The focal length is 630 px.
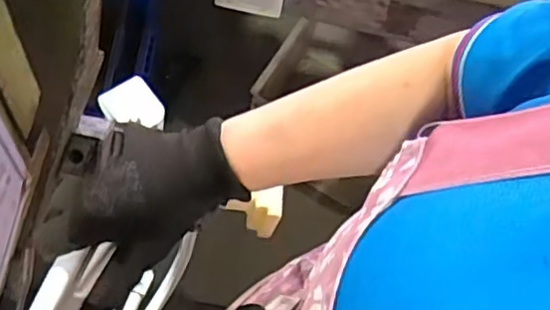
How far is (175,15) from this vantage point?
154.3 centimetres

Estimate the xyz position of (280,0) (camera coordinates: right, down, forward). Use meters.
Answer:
(0.006, -0.197, 0.804)

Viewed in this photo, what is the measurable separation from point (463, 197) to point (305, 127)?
180mm

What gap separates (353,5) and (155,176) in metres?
0.480

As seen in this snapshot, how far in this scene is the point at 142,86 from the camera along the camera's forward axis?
455 millimetres

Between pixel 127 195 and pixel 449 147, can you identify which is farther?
pixel 127 195

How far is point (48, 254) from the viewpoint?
0.397m

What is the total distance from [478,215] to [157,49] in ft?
4.765

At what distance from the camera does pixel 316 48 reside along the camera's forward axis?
5.875 ft

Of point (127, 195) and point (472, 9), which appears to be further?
point (472, 9)

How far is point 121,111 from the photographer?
1.459ft

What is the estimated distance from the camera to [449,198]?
250 mm

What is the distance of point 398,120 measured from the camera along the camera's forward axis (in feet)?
1.361

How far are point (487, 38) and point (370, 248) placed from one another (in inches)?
7.85

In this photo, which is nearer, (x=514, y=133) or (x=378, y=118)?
(x=514, y=133)

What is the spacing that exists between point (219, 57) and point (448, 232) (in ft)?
4.817

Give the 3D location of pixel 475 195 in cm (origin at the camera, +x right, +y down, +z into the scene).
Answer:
(7.4, 1.5, 24.5)

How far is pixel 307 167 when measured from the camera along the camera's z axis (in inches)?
16.68

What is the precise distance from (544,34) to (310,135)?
14.6 cm

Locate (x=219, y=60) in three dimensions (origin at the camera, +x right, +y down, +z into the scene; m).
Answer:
(-0.150, -0.253, 1.671)

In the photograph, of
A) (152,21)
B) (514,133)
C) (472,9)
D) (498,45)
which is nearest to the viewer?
(514,133)

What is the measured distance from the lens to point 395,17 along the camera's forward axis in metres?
0.794

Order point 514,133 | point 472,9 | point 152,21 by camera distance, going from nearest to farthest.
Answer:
1. point 514,133
2. point 472,9
3. point 152,21
